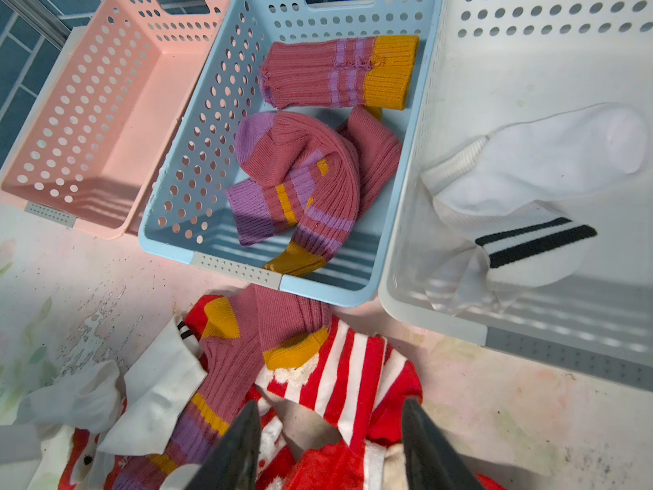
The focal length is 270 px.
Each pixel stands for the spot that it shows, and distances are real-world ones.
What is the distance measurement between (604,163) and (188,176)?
1.227 ft

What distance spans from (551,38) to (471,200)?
0.18m

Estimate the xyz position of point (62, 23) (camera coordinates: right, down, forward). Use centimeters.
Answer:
(-51.0, -39.9, 53.8)

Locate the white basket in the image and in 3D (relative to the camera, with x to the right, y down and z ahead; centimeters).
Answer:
(522, 42), at (19.7, -19.0, 28.6)

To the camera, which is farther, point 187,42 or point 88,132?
point 187,42

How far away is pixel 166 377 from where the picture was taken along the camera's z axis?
256 millimetres

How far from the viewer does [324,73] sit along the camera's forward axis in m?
0.28

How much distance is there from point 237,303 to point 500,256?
9.06 inches

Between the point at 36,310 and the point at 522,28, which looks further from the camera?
the point at 36,310

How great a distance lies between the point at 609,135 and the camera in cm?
24.3

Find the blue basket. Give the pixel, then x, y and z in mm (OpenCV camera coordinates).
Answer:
(201, 147), at (-127, -91, 280)

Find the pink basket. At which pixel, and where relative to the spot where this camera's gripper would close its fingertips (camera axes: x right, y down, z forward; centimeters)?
[98, 105], offset (-30.7, -22.8, 27.8)

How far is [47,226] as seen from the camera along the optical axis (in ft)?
1.30

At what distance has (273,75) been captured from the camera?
0.31m

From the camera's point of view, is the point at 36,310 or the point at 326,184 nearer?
the point at 326,184

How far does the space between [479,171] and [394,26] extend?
0.18 meters

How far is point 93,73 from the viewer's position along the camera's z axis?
0.36 meters

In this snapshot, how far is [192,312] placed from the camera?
0.29 m

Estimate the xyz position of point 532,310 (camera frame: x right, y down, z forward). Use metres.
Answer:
(0.169, 0.050, 0.226)

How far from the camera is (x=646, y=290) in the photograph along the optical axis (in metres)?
0.21
